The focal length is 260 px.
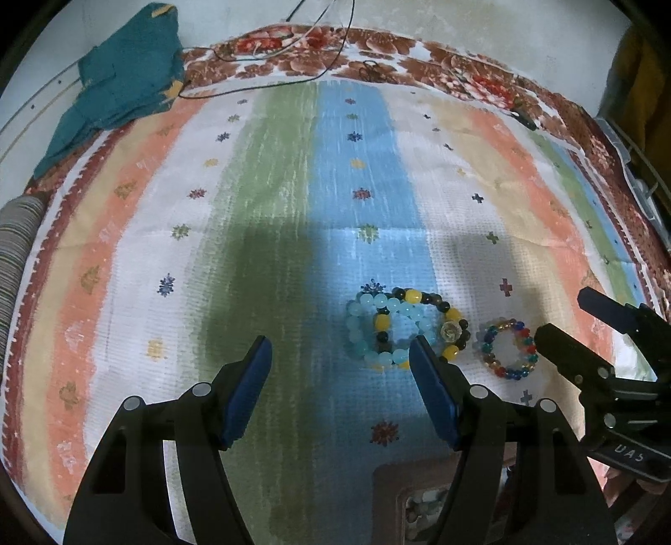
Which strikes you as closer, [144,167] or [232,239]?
[232,239]

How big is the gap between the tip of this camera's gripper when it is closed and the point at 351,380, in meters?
0.07

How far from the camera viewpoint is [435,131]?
356mm

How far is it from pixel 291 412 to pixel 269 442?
2.9 cm

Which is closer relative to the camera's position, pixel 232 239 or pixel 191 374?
pixel 191 374

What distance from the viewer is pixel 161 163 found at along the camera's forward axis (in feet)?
0.91

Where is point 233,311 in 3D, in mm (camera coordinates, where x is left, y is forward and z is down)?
(87, 197, 28)

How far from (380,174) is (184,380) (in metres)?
0.29

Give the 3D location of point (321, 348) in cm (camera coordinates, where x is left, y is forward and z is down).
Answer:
(1.4, 19.2, 5.5)

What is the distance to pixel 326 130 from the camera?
32.6 centimetres

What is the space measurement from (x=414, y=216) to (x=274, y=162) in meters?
0.18

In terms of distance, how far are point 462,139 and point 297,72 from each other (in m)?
0.39

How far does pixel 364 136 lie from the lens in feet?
1.06

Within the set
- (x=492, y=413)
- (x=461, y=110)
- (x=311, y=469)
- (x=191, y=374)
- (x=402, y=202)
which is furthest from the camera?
(x=461, y=110)

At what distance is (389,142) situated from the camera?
0.32 m

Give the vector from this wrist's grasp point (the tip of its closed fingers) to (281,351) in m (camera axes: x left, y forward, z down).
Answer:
(0.044, 0.056, 0.022)

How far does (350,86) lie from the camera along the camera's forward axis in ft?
1.35

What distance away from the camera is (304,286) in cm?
21.5

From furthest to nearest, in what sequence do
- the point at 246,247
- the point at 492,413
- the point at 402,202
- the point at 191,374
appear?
the point at 402,202 → the point at 246,247 → the point at 191,374 → the point at 492,413

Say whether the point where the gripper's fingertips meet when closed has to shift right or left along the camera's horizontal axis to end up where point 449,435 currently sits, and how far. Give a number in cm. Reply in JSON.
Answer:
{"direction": "right", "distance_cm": 3.5}

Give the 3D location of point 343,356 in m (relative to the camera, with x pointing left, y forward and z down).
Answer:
(-0.002, 0.191, 0.061)

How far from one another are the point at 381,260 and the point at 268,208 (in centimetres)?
12.5

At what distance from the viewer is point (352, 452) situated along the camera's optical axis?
0.16 metres

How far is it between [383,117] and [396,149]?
9.6 centimetres

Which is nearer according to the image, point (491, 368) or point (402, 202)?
point (491, 368)

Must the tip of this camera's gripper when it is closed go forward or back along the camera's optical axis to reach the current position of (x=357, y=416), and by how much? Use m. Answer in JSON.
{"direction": "forward", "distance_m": 0.039}

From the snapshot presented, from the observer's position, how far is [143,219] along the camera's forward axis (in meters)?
0.23
